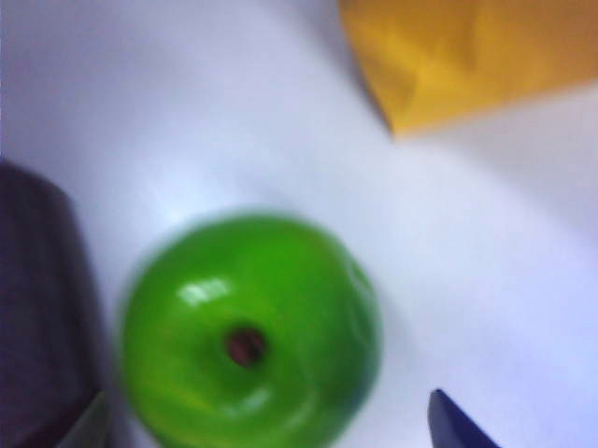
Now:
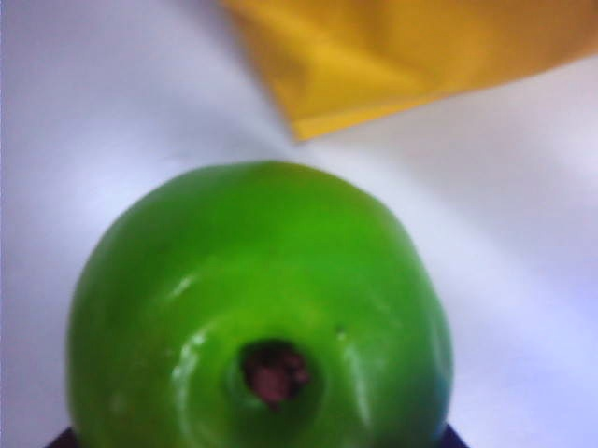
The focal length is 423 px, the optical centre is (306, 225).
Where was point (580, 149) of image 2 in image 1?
out of view
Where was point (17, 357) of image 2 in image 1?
hidden
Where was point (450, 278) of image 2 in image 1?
[522, 240]
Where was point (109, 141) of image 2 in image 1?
[255, 123]
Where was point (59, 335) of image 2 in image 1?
hidden
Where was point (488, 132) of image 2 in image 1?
[558, 120]
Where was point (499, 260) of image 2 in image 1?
[565, 228]
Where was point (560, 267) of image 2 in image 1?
out of view
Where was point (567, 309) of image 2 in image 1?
out of view
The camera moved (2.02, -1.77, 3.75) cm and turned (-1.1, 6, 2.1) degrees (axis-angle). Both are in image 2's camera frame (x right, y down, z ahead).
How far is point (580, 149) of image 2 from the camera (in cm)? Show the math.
Same point in image 1: out of view, so can't triangulate
Depth by eye ≈ 15.0 cm
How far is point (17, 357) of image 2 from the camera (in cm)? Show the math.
Same point in image 1: hidden, so can't triangulate
Depth by eye ≈ 12.3 cm
